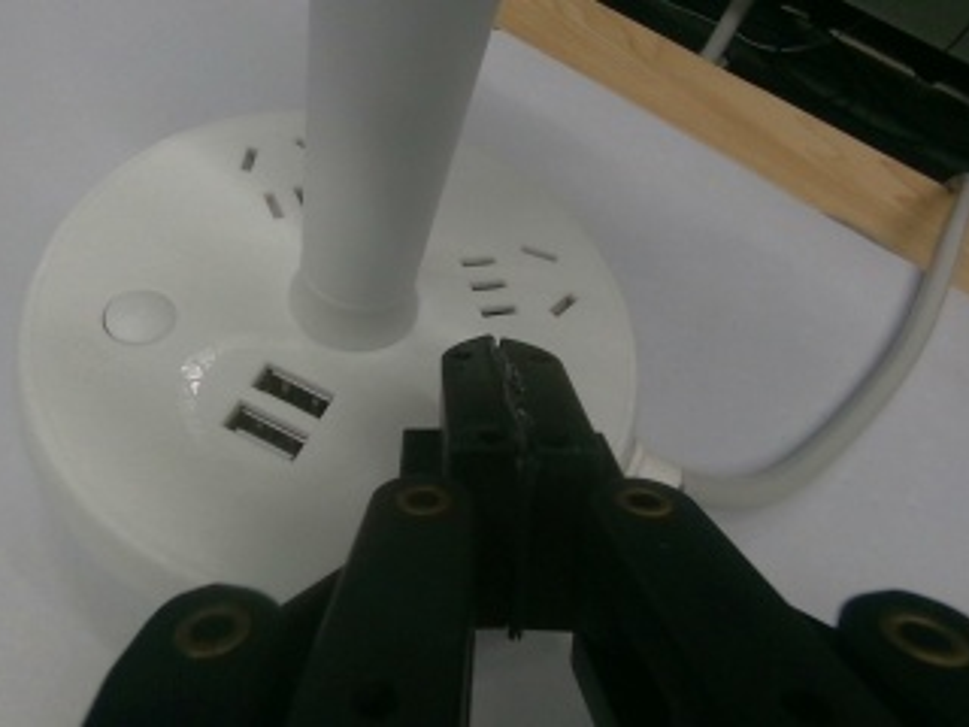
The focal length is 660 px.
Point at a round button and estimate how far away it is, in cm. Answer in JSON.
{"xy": [134, 319], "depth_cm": 11.4}
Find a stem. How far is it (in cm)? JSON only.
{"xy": [386, 156], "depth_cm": 8.8}
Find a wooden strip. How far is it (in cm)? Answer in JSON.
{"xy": [761, 143], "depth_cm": 27.6}
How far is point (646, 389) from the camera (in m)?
0.166
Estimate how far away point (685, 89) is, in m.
0.288
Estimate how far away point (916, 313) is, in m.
0.195
